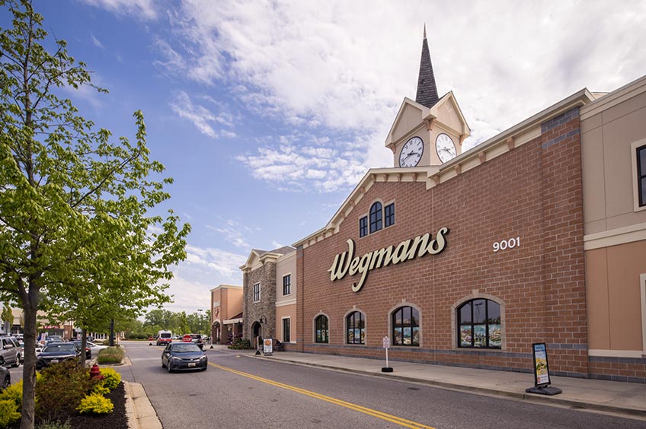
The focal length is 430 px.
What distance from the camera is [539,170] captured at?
15.3 m

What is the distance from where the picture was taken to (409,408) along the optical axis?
974cm

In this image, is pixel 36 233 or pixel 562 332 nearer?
pixel 36 233

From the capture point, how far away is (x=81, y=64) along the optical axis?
8.05 metres

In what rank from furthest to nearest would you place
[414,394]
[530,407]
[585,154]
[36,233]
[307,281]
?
[307,281] → [585,154] → [414,394] → [530,407] → [36,233]

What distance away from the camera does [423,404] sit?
33.8ft

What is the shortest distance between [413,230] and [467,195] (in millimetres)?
3992

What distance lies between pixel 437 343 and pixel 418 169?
8.35 metres

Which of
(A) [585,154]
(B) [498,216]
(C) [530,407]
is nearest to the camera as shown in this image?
(C) [530,407]

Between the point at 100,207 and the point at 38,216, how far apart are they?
1335mm

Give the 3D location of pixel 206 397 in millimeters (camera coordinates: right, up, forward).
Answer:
(-3267, -5153, 12039)

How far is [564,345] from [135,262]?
13.1m

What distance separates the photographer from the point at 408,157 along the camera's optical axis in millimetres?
26578

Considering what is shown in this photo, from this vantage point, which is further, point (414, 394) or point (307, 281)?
point (307, 281)

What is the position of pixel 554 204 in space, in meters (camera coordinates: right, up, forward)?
(7.91, 0.35, 14.60)

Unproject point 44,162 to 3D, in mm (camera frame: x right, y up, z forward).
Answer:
(-4451, 834, 6844)

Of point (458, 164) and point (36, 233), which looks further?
point (458, 164)

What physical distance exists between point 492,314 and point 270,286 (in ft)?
81.5

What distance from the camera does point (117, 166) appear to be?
314 inches

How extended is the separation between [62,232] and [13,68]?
328cm

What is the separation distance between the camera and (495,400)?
1077 cm

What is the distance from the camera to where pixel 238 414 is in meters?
9.53

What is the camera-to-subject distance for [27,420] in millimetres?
6578
